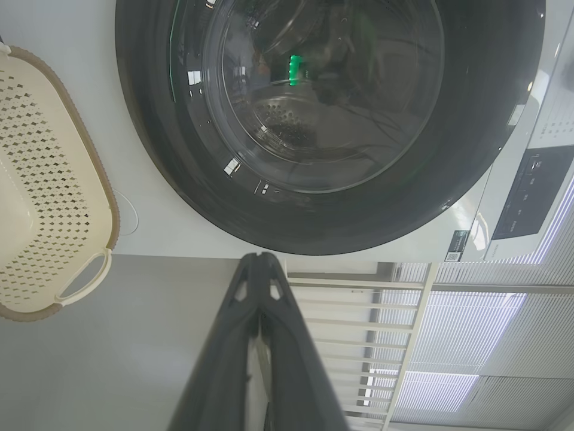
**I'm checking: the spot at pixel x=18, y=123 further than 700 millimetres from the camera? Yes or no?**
no

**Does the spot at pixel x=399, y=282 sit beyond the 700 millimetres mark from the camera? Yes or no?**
yes

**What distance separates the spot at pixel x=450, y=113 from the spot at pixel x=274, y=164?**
234 millimetres

